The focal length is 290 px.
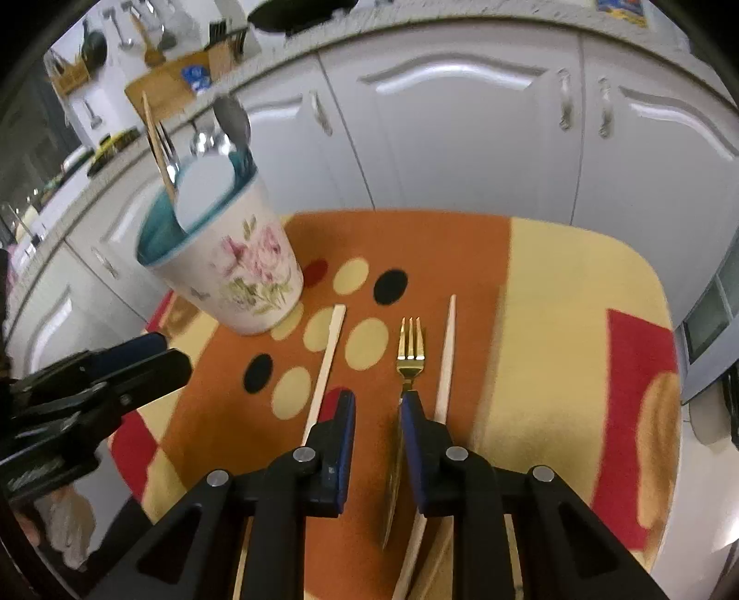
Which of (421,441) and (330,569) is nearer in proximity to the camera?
(421,441)

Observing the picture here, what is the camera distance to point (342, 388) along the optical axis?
0.19 m

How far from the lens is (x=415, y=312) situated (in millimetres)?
205

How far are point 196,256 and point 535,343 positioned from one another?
22.6 cm

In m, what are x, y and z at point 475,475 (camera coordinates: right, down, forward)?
(0.029, 0.041, 0.068)

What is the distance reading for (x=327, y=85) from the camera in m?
0.39

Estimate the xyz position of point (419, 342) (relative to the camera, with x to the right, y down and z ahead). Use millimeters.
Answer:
(31, 9, 185)

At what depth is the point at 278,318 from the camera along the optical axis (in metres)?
0.24

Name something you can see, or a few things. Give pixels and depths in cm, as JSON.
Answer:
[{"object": "gold fork", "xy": [410, 350], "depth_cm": 18.3}]

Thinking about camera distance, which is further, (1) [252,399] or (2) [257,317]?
(2) [257,317]

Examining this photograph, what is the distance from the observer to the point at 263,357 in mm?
223

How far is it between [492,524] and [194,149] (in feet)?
1.05

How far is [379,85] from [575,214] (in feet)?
1.43

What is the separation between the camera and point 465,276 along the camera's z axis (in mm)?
210

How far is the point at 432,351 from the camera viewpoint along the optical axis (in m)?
0.18

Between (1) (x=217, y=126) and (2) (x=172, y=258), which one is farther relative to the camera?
(1) (x=217, y=126)

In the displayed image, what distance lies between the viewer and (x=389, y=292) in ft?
0.73

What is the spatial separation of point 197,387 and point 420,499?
0.24m
